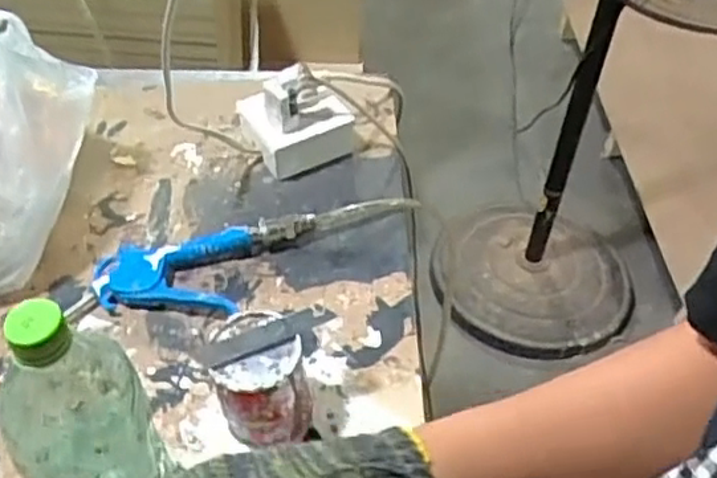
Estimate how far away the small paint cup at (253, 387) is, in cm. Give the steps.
Edges: (259, 310), (259, 448)
Actual size ~ 9.7 cm
Size in pixels = 448 - 310 = 138 px
Focal length ~ 800 px
Distance from the camera = focal length * actual size / size in pixels = 800 * 9.7 / 138 = 56.2 cm
